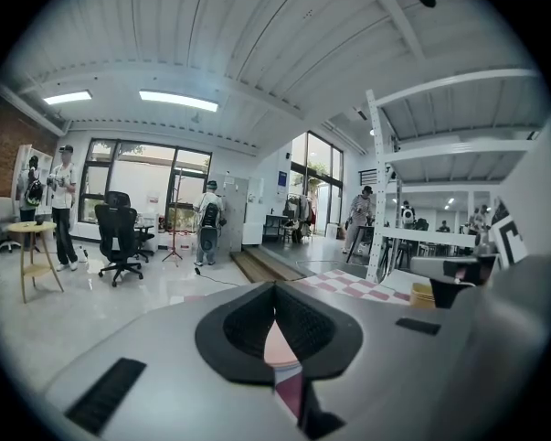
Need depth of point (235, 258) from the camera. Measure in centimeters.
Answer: 266.6 cm
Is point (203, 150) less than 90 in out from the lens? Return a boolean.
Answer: false
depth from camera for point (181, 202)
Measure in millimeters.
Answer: 3020 mm
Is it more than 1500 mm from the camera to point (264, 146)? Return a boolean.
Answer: true
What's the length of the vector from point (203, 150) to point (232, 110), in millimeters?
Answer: 1458 mm
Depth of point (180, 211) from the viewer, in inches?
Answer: 119.0 in
